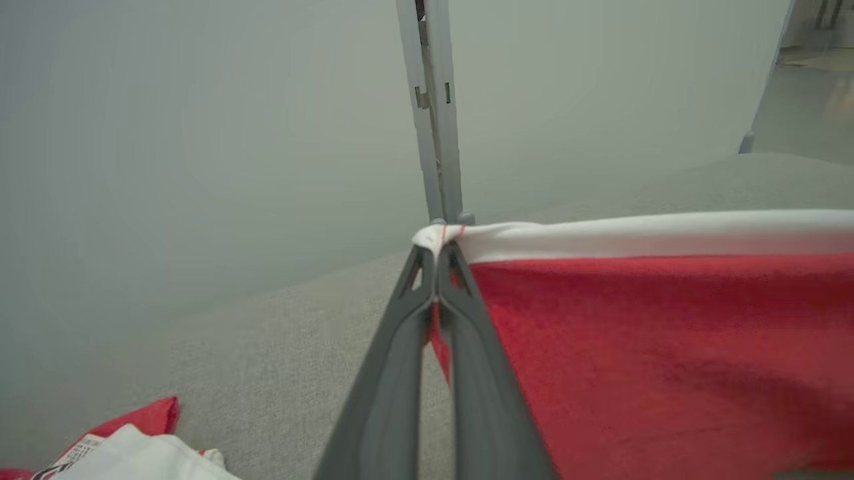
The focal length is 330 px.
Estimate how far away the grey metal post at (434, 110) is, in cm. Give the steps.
Real size ≈ 7.8 cm
Endpoints: (413, 112), (456, 109)
Apparent size = √((456 - 413)² + (112 - 109)²) = 43 px
Depth = focal length · real size / apparent size = 330 · 7.8 / 43 = 59.9 cm
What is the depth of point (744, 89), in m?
0.790
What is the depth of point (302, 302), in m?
0.313
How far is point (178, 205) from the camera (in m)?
0.505
